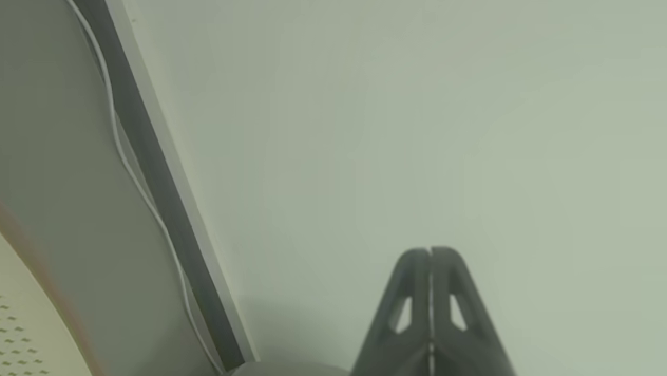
> how much further back is the surface at 345,214 compared to the surface at 32,155
Roughly is fine.
15 cm
> Camera-to-surface at 269,35 range? Roughly is fine.
74 cm
> What depth does the camera see the surface at 331,180 at? Roughly is fine.
82 cm
> The surface at 170,250 farther than the surface at 325,151 by? Roughly is fine.
13 cm
> Depth to the surface at 484,138, please. Roughly is fine.
72 cm
